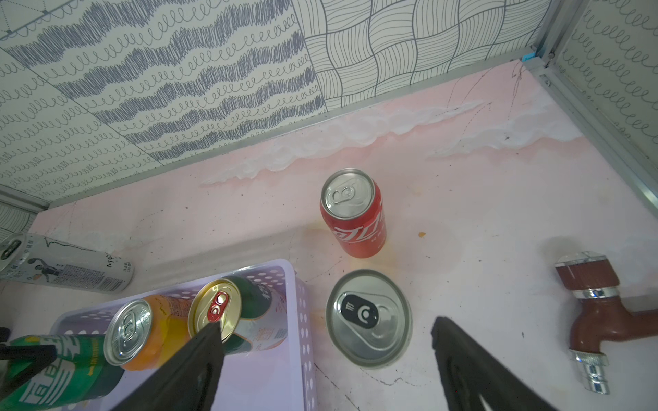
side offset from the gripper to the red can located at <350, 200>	0.9 in to the right
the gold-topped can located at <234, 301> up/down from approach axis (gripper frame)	3.2 in down
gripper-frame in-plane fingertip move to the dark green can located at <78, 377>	11.1 in to the left, 7.7 in down
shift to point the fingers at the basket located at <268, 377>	2.8 in to the left, 8.3 in down
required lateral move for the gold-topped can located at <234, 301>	left
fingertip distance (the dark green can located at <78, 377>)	13.9 in
